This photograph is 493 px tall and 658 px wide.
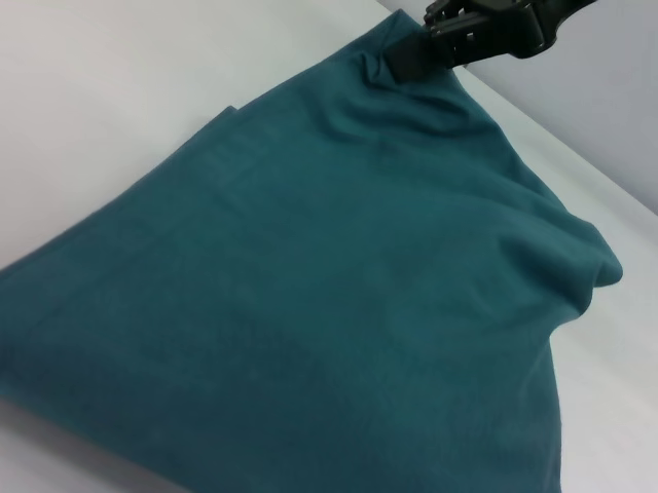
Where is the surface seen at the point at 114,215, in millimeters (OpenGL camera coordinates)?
(-93, 16, -283)

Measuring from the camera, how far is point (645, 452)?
1.175ft

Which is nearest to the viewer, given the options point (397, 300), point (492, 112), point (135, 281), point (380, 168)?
point (135, 281)

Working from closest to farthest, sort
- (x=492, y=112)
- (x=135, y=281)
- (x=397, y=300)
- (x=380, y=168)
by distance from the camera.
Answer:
(x=135, y=281) → (x=397, y=300) → (x=380, y=168) → (x=492, y=112)

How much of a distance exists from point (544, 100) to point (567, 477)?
49.9cm

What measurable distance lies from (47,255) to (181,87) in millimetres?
175

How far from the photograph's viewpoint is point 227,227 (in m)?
0.312

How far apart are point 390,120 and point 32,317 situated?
0.306 meters

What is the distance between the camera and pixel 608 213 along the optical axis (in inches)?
23.79

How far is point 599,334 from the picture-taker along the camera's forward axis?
430 millimetres

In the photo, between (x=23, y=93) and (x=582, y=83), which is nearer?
(x=23, y=93)

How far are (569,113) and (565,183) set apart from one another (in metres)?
0.134

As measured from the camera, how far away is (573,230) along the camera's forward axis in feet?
1.609

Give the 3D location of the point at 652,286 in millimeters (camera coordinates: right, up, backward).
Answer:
(277, -31, -531)

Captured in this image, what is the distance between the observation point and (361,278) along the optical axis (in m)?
0.333

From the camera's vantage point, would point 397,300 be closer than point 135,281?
No

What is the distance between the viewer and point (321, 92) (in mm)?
436

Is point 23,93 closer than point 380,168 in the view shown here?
Yes

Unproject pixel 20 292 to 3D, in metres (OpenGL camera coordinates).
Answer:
(-0.112, -0.016, -0.234)

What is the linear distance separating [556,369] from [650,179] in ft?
1.338

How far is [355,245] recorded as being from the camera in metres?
0.351

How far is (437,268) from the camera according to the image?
37.2 centimetres

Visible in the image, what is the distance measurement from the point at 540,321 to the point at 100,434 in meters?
0.274
